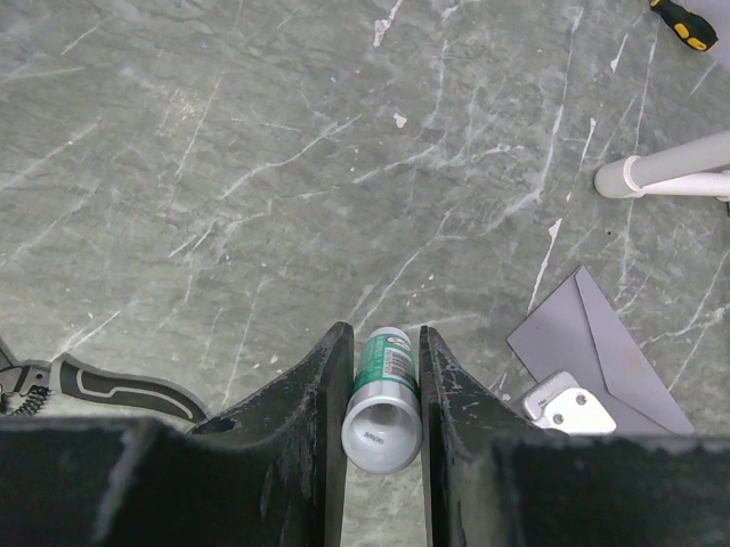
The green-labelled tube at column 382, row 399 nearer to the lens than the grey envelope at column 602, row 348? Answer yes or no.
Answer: yes
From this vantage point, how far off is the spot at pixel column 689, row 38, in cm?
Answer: The camera is 50.1 cm from the spot at pixel column 689, row 38.
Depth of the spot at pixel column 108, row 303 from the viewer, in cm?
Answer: About 35.4 cm from the camera.
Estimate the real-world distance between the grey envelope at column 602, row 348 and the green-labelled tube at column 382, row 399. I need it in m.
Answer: ~0.413 m
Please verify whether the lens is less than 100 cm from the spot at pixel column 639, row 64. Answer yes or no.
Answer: yes
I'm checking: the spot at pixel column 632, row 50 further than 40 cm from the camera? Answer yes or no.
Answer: yes
